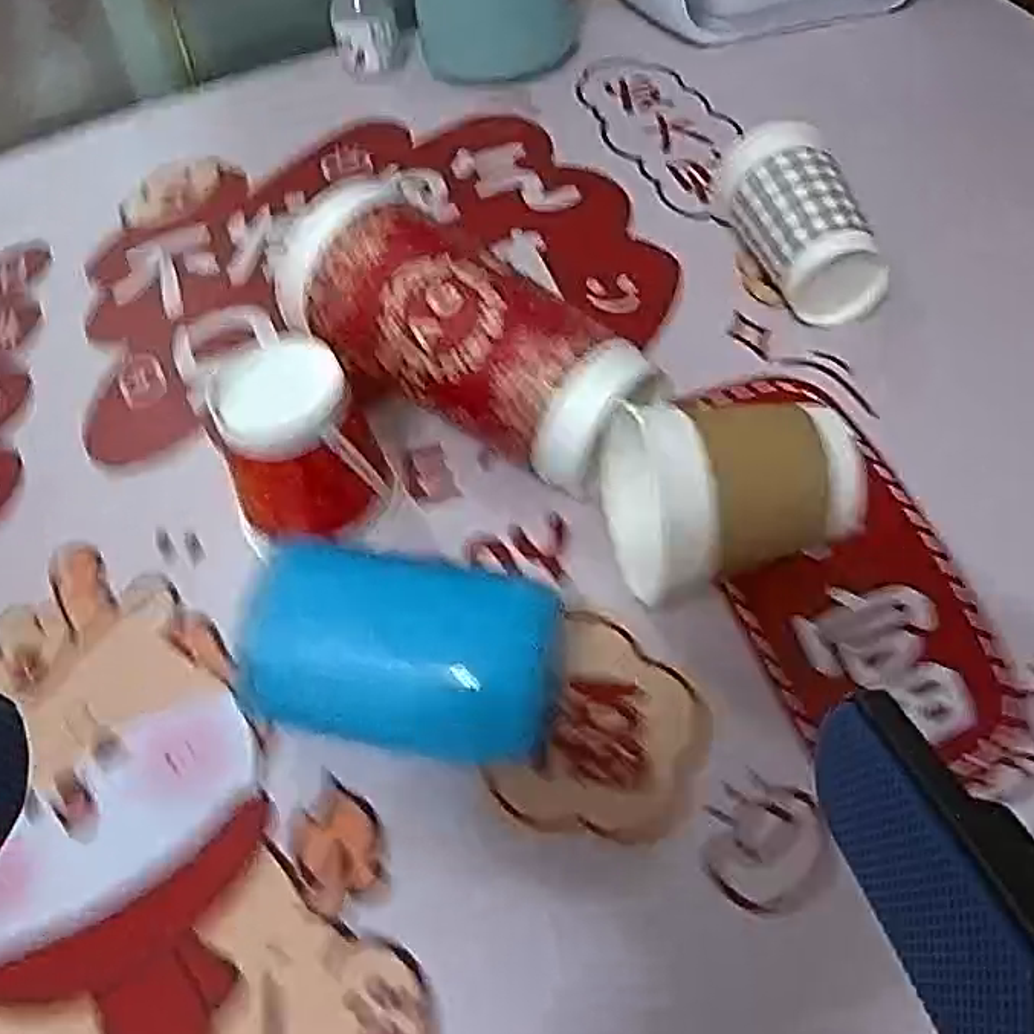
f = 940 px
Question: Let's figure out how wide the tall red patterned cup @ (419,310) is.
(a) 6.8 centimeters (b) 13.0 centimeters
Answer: (a)

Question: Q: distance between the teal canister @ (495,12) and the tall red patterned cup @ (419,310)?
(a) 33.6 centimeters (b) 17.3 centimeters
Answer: (a)

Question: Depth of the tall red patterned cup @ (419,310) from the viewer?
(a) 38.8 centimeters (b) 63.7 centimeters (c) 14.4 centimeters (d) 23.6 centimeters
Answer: (a)

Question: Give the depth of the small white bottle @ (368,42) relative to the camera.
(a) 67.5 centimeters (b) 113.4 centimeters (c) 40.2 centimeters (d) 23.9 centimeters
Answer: (a)

